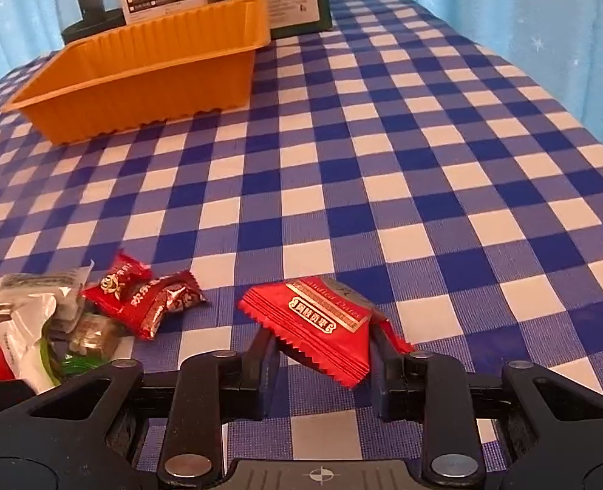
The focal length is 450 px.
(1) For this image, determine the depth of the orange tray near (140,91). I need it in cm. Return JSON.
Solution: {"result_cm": 37.8}
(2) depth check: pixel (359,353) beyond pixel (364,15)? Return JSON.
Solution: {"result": false}
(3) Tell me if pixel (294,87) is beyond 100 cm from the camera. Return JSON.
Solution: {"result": false}
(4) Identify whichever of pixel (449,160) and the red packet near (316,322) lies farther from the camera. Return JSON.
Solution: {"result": "pixel (449,160)"}
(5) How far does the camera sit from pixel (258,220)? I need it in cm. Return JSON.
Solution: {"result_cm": 29.1}
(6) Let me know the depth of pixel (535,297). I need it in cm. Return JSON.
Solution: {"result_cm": 21.1}
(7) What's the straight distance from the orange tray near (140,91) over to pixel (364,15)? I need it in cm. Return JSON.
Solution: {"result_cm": 36.4}
